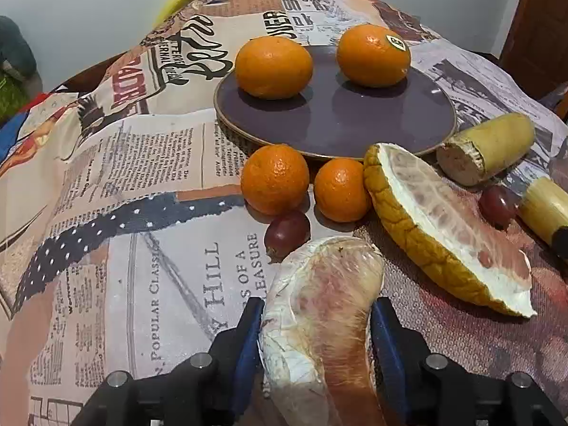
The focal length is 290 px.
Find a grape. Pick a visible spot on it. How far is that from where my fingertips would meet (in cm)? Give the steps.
Where the fingertips would meet: at (320, 307), depth ≈ 13.1 cm
Grape: at (286, 232), depth ≈ 13.6 cm
Ahead = object depth - fingertip depth = 13.6 - 13.1 = 0.5 cm
Right of the fingertips ≈ -1.6 cm
Down from the fingertips ≈ -3.4 cm
Straight-line distance = sqrt(ahead^2 + right^2 + down^2) = sqrt(0.5^2 + (-1.6)^2 + (-3.4)^2) = 3.8 cm
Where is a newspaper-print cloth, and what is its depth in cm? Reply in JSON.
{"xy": [125, 247], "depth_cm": 12.7}
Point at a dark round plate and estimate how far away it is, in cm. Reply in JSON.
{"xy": [334, 118], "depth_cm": 21.2}
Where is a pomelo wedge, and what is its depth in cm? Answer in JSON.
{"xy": [469, 258], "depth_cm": 11.2}
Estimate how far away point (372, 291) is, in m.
0.118
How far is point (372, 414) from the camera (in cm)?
9.1
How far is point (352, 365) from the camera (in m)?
0.098
